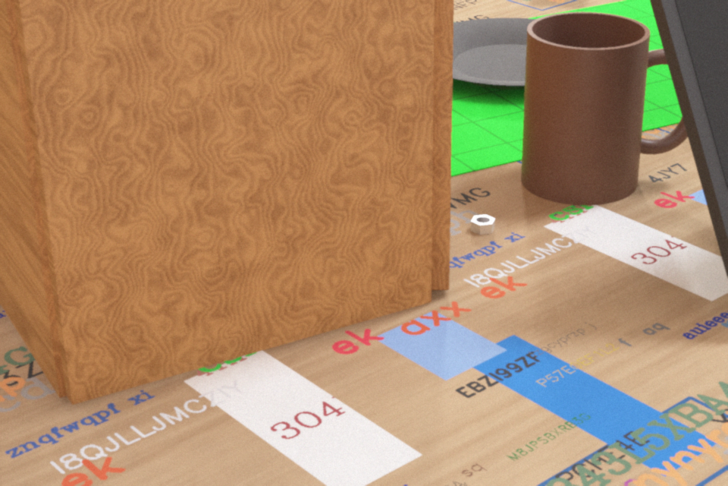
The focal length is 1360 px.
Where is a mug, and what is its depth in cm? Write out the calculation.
Pixel: (588, 107)
Edges: (602, 203), (610, 14)
Span in the image = sqrt((610 - 602)**2 + (203 - 14)**2) = 189 px
Physical span ~ 12.2 cm
Depth = focal length * physical span / span in the image = 1360 * 12.2 / 189 = 87.8 cm
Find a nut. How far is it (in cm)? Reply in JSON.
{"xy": [482, 225], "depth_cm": 81.3}
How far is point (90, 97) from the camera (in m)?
0.599
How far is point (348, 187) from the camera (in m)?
0.685
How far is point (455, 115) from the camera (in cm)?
98.7
